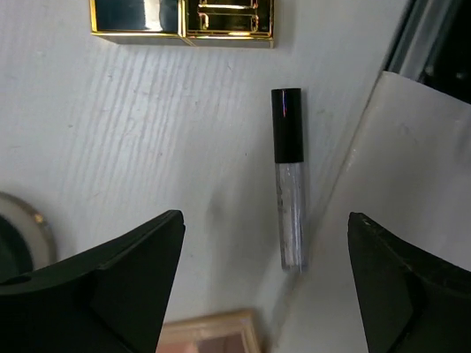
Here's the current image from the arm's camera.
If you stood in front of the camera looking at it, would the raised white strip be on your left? yes
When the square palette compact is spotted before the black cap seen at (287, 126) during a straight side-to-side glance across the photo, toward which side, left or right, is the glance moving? right
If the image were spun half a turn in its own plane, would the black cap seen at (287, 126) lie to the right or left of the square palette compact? left
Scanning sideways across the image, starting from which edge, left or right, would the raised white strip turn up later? left
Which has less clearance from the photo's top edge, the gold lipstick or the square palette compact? the gold lipstick
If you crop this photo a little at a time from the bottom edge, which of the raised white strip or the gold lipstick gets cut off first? the raised white strip
